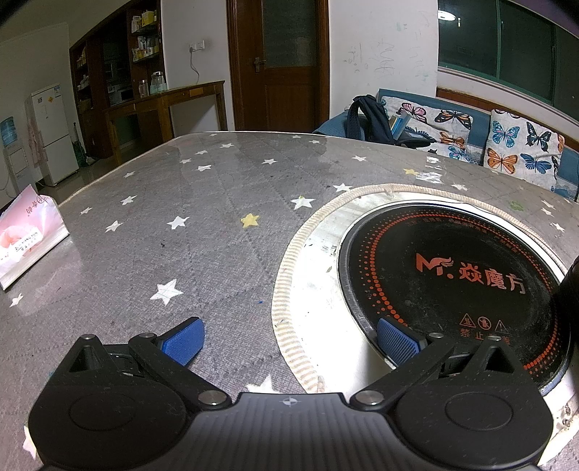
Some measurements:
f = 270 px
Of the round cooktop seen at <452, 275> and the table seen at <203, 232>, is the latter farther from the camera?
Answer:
yes
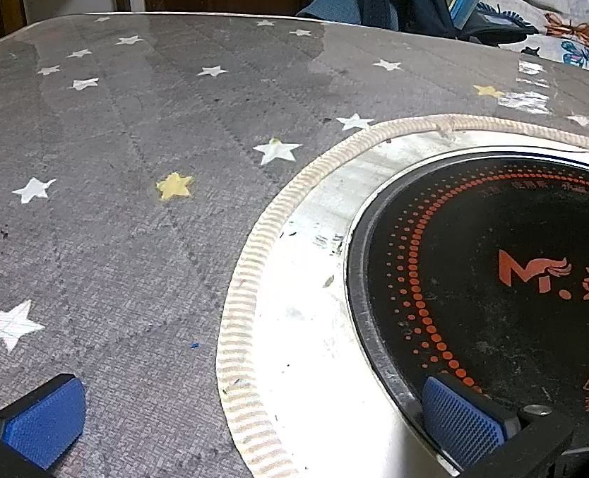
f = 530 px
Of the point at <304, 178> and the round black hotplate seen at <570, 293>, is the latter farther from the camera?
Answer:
no
